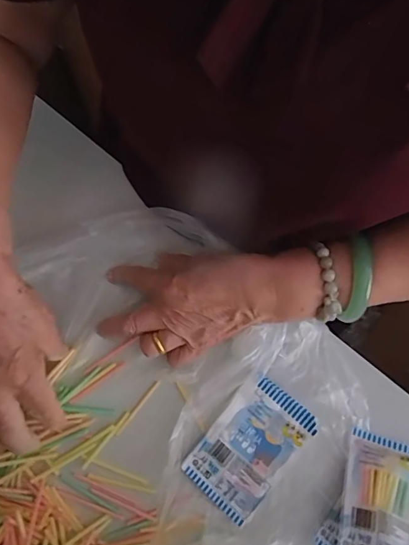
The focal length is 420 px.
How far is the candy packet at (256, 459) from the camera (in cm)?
36.7
